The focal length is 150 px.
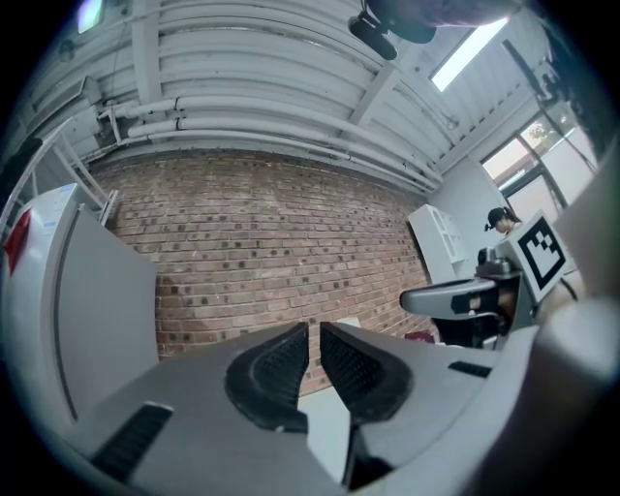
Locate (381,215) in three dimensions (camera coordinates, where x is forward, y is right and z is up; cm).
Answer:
(133.6, 68.8, 33.2)

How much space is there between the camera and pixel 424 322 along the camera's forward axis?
104.2cm

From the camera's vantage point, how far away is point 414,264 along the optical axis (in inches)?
49.41

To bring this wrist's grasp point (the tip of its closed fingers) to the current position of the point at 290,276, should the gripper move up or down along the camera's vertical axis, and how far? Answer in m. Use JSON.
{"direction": "down", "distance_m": 0.101}

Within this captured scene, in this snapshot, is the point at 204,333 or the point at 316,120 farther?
the point at 316,120

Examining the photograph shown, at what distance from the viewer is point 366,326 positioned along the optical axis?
2.765 ft

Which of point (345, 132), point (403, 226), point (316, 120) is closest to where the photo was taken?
point (316, 120)

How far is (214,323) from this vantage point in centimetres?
57.8

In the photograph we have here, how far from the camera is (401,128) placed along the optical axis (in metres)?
1.296

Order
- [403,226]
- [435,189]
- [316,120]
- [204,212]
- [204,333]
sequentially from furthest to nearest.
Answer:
[435,189]
[403,226]
[316,120]
[204,212]
[204,333]

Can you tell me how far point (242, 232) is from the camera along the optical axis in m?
0.796

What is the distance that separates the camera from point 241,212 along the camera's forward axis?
2.754ft

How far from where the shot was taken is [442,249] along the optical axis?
1095 mm

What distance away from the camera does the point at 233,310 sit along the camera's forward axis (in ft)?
2.080

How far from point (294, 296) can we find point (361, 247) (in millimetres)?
633

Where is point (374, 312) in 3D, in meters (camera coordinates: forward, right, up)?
(0.903, 0.429, -0.432)

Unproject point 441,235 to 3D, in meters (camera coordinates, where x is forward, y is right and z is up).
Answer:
(1.100, 1.219, 0.125)

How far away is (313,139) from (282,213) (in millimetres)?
733

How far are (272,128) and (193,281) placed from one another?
1161mm

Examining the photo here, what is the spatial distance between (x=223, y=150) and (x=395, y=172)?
1.924 m

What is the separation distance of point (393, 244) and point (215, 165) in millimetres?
1637

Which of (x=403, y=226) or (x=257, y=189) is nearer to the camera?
(x=257, y=189)

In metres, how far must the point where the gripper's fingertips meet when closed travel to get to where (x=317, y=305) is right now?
0.734

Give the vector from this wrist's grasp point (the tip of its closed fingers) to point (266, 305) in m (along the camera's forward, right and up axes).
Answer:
(0.590, -0.235, -0.236)

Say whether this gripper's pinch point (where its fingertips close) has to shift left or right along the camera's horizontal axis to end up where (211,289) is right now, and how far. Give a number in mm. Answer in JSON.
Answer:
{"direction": "left", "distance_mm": 504}

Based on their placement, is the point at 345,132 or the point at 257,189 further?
the point at 345,132

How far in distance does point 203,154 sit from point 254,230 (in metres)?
0.839
